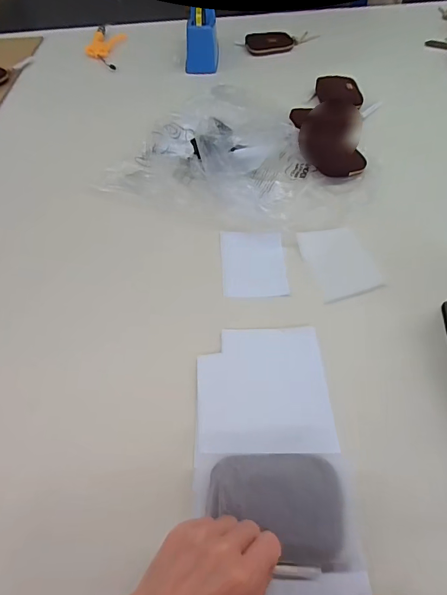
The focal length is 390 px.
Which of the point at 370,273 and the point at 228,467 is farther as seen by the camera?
the point at 370,273

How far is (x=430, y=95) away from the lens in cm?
75.8

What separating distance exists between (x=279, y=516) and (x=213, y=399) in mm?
131

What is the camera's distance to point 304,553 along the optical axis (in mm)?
322

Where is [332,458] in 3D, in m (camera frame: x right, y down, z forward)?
(0.098, 0.145, 0.347)

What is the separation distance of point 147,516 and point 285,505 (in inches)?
6.03

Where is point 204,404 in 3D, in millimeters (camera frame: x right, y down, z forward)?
(-21, 115, 415)

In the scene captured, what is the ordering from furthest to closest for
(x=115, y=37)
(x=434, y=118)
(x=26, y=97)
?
1. (x=115, y=37)
2. (x=26, y=97)
3. (x=434, y=118)

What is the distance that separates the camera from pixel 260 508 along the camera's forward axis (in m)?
0.329

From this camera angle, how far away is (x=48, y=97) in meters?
0.804

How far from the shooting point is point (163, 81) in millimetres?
841

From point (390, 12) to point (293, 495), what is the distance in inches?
48.90

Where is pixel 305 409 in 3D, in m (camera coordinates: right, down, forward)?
(0.087, 0.119, 0.409)

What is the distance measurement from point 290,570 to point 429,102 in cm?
80.4

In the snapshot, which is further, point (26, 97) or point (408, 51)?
point (408, 51)

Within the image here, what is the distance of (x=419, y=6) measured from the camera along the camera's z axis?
1057mm

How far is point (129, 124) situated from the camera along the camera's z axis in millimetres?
750

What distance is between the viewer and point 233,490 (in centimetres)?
33.3

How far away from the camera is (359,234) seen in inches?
21.70

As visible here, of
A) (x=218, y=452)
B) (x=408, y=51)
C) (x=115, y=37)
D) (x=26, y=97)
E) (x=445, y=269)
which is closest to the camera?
(x=218, y=452)

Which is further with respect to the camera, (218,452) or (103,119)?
(103,119)

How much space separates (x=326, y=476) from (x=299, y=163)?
0.500 meters

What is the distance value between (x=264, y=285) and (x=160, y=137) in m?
0.373
